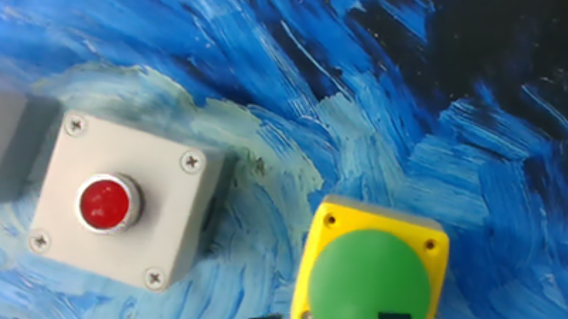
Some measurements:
At which pixel can you see the red cap, and how far away, in mm? x=109, y=204, 312 millimeters
Given 600 millimeters, is the green dome cap nearer the camera than that? yes
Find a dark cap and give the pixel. no dark cap visible
